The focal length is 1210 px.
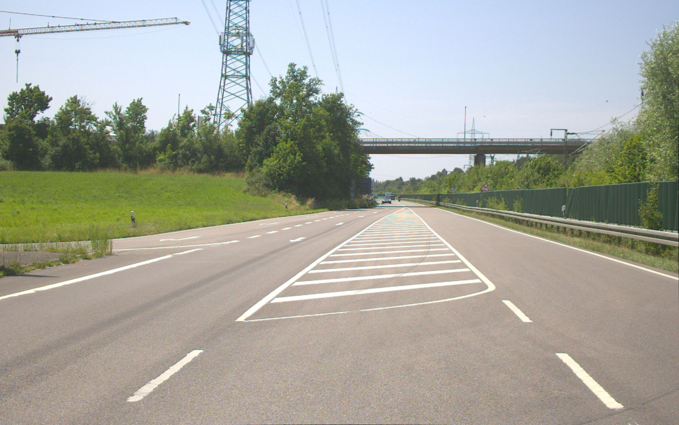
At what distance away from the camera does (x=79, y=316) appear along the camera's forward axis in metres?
15.3

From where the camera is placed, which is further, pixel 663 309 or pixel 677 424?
pixel 663 309

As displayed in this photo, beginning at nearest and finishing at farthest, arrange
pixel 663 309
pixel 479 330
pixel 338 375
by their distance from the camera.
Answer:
1. pixel 338 375
2. pixel 479 330
3. pixel 663 309

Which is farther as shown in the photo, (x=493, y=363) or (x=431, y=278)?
(x=431, y=278)

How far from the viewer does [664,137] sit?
4125 cm

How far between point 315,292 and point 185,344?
6547 millimetres

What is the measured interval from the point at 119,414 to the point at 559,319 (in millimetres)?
7849

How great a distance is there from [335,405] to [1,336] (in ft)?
17.9

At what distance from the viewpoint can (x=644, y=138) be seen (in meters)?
49.1

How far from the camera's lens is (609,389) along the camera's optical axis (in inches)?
380

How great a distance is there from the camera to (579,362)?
36.9 feet

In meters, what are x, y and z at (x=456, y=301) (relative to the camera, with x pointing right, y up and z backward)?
(1.73, -1.35, -17.52)

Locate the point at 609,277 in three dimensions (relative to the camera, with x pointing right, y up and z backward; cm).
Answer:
(515, -130, -2295)

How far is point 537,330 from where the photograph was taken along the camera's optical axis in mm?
13818

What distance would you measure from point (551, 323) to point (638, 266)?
41.3ft

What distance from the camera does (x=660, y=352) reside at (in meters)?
12.0

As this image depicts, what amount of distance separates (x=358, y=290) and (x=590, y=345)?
7097mm

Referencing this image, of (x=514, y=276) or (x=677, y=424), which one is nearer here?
(x=677, y=424)

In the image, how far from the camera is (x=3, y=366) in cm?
1097

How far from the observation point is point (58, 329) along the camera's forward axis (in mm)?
13690

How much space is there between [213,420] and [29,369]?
3050 millimetres

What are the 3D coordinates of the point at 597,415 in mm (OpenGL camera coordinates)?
(1808, -1435, -8434)

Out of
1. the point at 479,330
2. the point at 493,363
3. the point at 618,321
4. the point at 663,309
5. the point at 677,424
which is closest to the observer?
the point at 677,424
